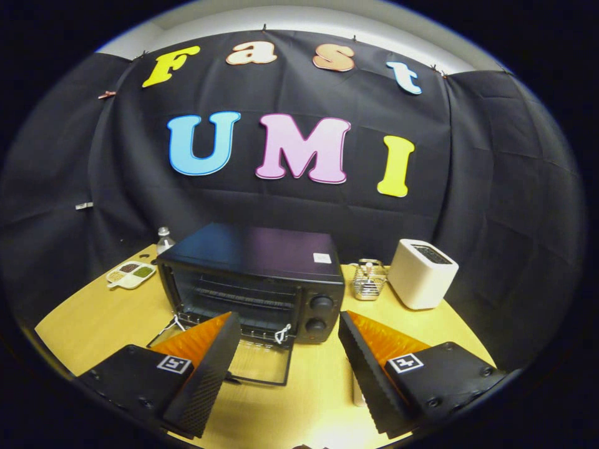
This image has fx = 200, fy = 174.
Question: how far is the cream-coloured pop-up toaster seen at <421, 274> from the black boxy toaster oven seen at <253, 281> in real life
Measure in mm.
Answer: Around 414 millimetres

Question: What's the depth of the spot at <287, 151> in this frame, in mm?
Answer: Around 749 millimetres

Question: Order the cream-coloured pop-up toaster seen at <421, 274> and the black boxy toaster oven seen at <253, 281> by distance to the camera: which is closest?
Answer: The black boxy toaster oven

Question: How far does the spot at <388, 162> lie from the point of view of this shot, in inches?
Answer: Around 30.8 inches

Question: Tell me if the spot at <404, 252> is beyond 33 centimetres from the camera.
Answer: Yes

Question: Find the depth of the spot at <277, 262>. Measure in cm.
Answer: Around 33.0 centimetres

